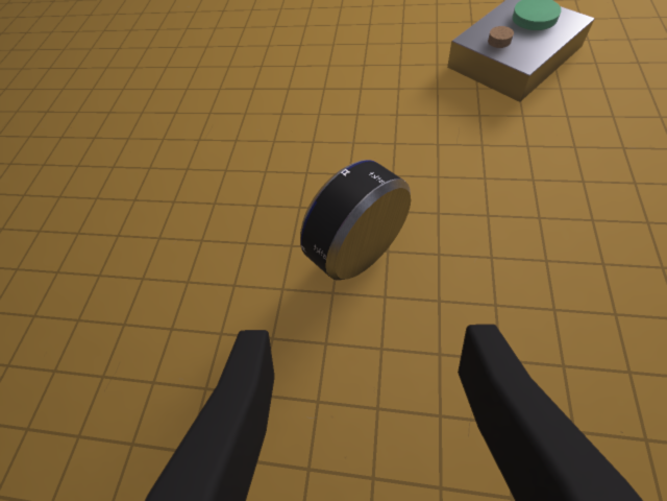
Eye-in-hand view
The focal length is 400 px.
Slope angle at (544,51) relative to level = 0°
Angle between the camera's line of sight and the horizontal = 59°
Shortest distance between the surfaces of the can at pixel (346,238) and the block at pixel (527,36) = 188 mm
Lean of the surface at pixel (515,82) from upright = 0°
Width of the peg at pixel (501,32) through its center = 22 mm
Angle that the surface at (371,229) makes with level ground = 90°
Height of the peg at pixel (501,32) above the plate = 9 mm
